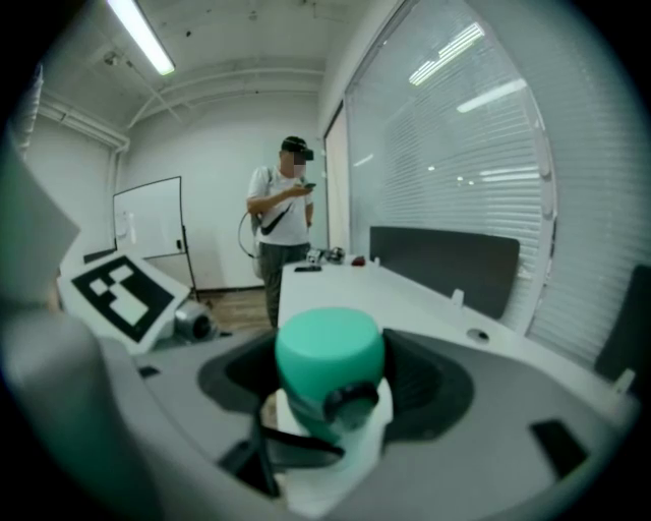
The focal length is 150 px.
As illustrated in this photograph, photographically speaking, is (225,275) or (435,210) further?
(225,275)

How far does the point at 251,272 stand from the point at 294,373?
8.792 ft

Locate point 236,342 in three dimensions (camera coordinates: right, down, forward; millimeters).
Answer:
(-44, 41, 61)

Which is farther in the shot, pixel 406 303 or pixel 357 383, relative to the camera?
pixel 406 303

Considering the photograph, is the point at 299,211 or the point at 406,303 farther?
the point at 299,211

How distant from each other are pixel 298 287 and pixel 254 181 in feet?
2.681

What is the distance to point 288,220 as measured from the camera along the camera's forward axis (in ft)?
3.520

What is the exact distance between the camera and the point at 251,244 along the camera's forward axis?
7.587 feet

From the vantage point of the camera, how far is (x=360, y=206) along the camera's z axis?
46.43 inches

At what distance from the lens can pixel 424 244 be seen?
1.927ft

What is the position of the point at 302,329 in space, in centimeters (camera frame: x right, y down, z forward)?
(-1.4, 3.9, 7.6)

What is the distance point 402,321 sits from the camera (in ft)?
1.358

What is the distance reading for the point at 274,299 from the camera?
117.5cm

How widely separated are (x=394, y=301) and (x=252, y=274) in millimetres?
2434

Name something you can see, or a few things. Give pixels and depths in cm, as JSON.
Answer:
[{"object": "lid", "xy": [328, 345], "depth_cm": 6.5}]

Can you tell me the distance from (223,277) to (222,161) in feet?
6.258

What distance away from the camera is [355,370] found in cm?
5.9

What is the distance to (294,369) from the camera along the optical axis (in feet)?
0.201
